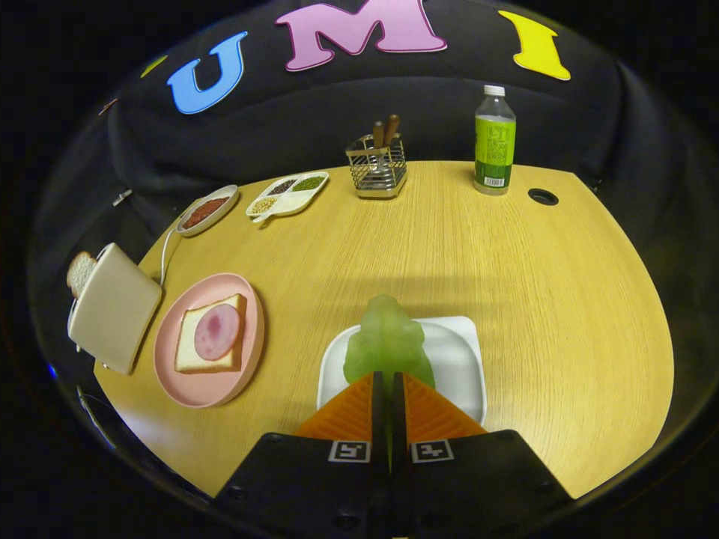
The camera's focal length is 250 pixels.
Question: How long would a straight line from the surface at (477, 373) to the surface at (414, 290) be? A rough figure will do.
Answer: Measured point to point, the surface at (477, 373) and the surface at (414, 290) are 5 in apart.

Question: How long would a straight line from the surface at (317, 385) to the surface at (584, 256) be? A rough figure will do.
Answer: Measured point to point, the surface at (317, 385) and the surface at (584, 256) are 14 in apart.

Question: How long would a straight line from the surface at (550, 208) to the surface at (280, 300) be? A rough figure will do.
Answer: Measured point to point, the surface at (550, 208) and the surface at (280, 300) are 17 in apart.

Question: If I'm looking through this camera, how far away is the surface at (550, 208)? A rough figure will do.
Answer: The range from the camera to the surface at (550, 208) is 12 in.

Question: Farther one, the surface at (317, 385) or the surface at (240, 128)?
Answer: Measured from the camera, the farther of the surface at (317, 385) and the surface at (240, 128) is the surface at (240, 128).

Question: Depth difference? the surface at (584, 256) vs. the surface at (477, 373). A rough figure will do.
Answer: The difference in camera distance, the surface at (584, 256) minus the surface at (477, 373), is 2 in.

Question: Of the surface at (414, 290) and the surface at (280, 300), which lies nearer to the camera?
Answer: Between the surface at (414, 290) and the surface at (280, 300), the one closer to the camera is the surface at (414, 290).

